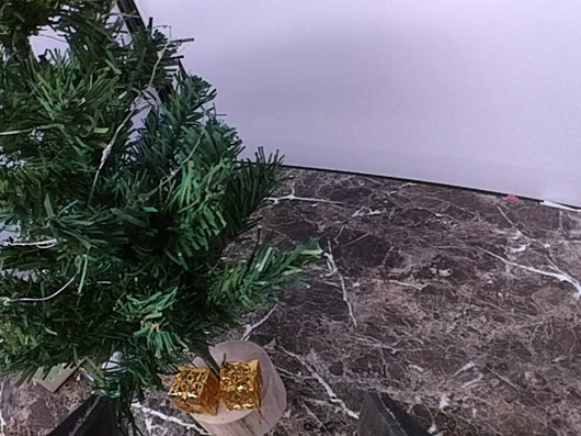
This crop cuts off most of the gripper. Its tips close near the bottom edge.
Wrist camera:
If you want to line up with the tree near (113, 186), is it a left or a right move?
left
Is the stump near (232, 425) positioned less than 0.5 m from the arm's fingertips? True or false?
True
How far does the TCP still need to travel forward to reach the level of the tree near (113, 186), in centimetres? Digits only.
9.0
